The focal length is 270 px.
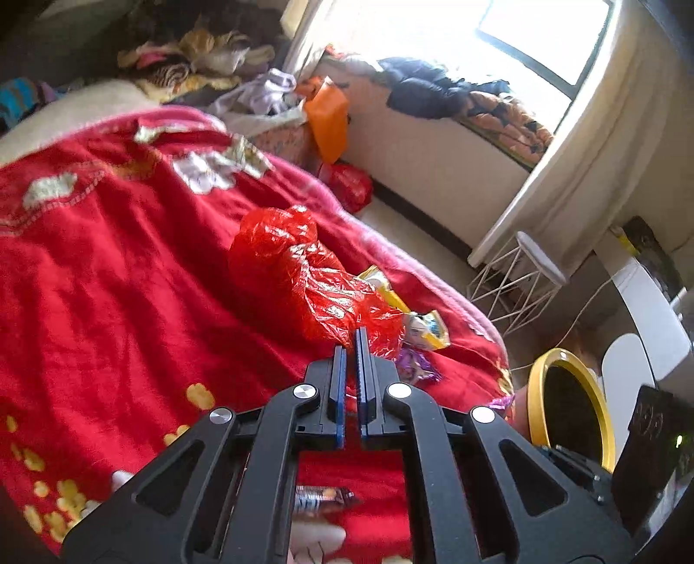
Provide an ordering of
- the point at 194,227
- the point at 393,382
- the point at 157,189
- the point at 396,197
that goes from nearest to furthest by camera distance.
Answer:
the point at 393,382
the point at 194,227
the point at 157,189
the point at 396,197

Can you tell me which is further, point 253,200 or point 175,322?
point 253,200

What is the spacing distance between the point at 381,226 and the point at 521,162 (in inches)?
31.96

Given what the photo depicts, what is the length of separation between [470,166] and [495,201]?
224 millimetres

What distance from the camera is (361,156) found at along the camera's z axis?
1475 mm

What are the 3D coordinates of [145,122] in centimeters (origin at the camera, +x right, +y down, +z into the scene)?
(-36.9, -28.0, 32.1)

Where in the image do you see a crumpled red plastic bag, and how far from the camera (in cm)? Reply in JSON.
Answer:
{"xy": [303, 277], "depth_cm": 14.2}

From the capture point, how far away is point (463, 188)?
4.128 feet

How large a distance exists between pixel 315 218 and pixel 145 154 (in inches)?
10.51

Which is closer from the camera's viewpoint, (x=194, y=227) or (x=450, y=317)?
(x=194, y=227)

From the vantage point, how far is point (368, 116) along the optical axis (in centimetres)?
132.5

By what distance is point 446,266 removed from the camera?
4.350ft

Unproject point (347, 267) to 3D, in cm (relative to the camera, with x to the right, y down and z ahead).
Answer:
(0.0, -0.8, 26.0)

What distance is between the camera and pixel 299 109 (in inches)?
42.90

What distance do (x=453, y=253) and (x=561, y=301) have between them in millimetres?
710

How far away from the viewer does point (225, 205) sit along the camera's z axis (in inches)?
10.04

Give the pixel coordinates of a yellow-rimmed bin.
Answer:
(603,416)

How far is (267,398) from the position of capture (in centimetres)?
15.5

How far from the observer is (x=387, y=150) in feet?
4.534
